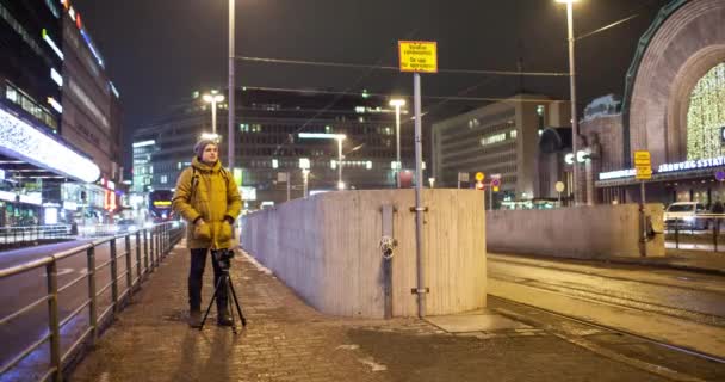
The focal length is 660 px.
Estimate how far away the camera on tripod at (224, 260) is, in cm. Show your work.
Edge pixels: (211, 254), (234, 254)
Actual size ≈ 25.6 cm
Size in the image = 234 - 211 = 23 px
Depth = focal length · actual size / size in the image = 660 · 25.6 / 23 = 734.6 cm
